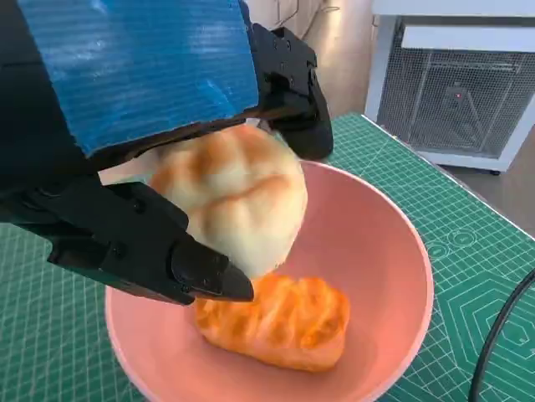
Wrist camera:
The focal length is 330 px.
How big is the bread at (292, 327) along its longest side? (in mm) Digits only.
99
Does the bread at (292, 327) or the bowl sit farther from the camera?
bowl
Ignore everything else; how wide is the bread at (292, 327)? (in mm) Digits only.
57
Straight-line distance, the bread at (292, 327) to the bowl at (357, 242)? (in mm) Digits only.
89
